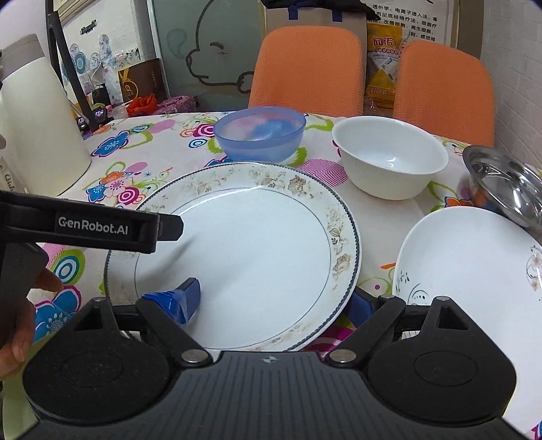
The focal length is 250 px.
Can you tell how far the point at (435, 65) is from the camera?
549 mm
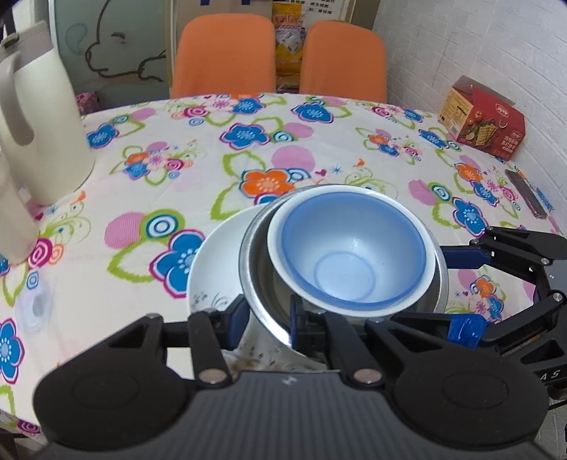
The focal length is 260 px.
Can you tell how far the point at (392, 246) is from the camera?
190 mm
